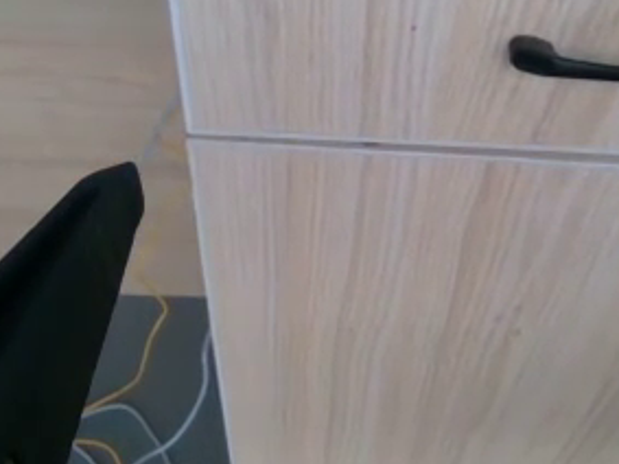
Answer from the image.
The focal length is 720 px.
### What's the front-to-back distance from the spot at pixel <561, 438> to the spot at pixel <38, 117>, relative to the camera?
Approx. 0.466 metres

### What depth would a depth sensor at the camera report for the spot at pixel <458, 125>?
Approx. 0.362 metres

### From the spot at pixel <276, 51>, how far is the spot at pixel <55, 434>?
Approx. 0.259 metres

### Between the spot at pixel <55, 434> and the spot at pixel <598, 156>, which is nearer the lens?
The spot at pixel <55, 434>

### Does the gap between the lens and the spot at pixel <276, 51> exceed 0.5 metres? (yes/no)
No

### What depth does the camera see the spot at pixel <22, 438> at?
Approx. 0.090 metres

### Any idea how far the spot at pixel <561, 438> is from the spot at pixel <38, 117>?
Approx. 0.823 metres

